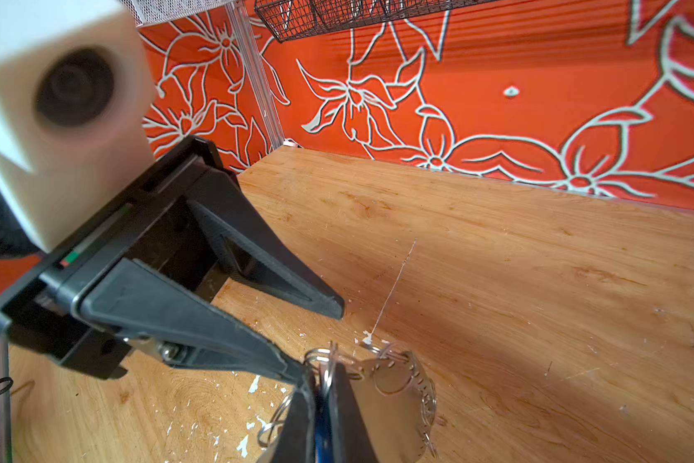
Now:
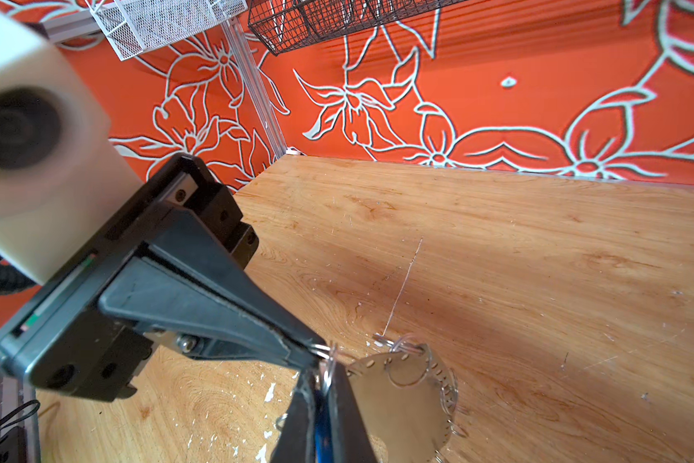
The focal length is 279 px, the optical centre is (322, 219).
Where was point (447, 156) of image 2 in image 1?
[444, 160]
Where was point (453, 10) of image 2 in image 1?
[462, 13]
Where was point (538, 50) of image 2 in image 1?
[543, 62]
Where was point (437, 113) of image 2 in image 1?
[438, 117]
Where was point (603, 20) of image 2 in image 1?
[608, 37]
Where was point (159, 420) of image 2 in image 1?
[139, 406]
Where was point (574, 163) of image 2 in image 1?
[568, 177]
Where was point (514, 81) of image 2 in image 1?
[516, 91]
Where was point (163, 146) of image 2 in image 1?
[157, 126]
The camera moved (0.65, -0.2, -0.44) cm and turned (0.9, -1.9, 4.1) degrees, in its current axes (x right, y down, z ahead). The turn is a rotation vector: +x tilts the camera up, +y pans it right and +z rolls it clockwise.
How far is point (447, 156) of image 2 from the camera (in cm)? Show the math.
Same point in image 1: (444, 160)
Lens distortion: small
With the camera's turn undone = (444, 160) rotated by (-0.9, 1.9, -4.1) degrees = (450, 155)
Disparity in x = 450 - 447 = 3 px, too small to triangulate
Estimated depth ≈ 57.8 cm
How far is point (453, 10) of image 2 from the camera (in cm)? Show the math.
Same point in image 1: (462, 13)
Lens distortion: small, but non-square pixels can throw off triangulation
Estimated depth ≈ 43.5 cm
